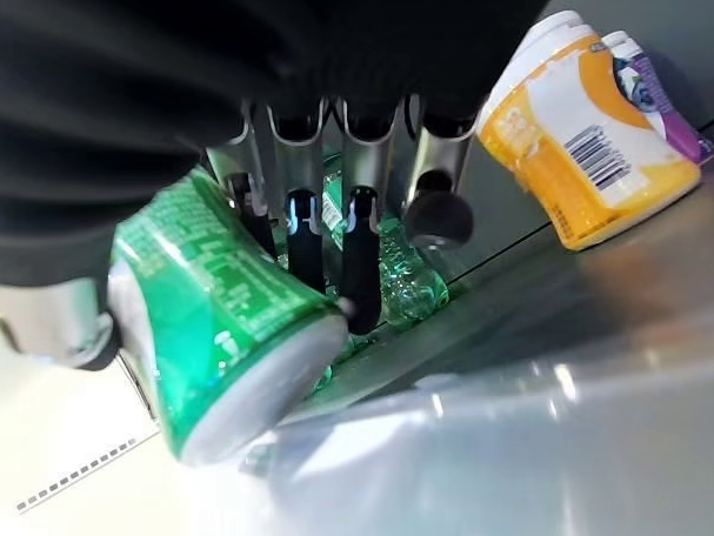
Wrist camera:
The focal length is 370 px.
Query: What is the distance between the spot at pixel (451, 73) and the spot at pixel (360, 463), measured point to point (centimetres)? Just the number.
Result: 9.6
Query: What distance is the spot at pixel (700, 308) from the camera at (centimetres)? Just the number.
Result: 7.0
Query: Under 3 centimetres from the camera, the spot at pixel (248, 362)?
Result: no
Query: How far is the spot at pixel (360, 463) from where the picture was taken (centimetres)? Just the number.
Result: 10.2
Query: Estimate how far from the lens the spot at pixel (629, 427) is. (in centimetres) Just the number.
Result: 5.9
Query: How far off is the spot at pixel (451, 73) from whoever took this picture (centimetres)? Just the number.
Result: 6.6
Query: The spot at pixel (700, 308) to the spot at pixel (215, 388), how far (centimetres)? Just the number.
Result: 9.3
